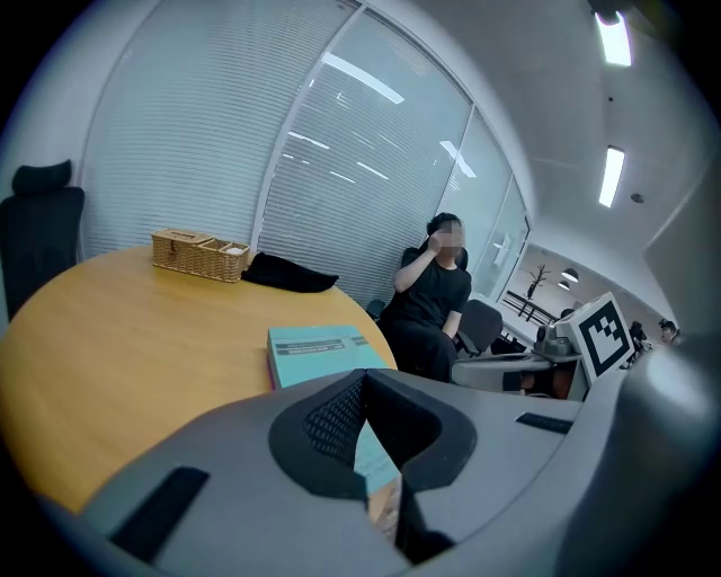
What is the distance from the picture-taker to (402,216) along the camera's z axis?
101.4 centimetres

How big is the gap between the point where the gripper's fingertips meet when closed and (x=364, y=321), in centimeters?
39.9

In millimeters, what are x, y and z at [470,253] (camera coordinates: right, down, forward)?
(1132, -359, 1584)

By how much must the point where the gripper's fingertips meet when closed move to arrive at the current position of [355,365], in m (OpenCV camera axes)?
(-0.018, 0.069, 0.140)

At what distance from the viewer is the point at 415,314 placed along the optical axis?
899 mm

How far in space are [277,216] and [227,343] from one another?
63.8cm

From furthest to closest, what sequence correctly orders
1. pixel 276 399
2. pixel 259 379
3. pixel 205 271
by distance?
pixel 205 271, pixel 259 379, pixel 276 399

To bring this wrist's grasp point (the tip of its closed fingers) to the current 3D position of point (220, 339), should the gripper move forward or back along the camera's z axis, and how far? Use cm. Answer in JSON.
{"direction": "forward", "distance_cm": 13.7}

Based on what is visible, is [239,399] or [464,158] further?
[464,158]

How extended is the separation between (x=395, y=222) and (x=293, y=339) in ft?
3.146

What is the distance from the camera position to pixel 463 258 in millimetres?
1015

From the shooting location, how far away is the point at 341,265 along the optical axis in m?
0.978

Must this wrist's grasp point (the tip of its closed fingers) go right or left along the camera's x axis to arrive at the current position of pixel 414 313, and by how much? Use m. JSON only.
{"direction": "right", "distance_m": 0.278}

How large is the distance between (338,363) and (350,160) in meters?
0.884

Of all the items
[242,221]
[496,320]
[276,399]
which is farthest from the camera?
[496,320]

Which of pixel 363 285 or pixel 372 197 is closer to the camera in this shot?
pixel 372 197

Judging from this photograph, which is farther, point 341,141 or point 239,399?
point 341,141

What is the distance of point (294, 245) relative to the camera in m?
0.800

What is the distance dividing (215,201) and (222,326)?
615 mm

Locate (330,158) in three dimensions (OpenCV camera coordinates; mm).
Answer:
(-147, -607, 681)

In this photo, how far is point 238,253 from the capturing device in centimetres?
44.8

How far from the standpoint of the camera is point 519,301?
2917 mm

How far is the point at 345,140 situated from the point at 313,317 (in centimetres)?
81.8

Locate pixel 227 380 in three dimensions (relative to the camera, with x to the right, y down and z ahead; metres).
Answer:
(-0.197, 0.137, 0.192)

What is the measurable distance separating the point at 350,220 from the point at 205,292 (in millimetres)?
736

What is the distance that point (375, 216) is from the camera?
934 millimetres

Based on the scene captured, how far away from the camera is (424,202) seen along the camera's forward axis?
103.6cm
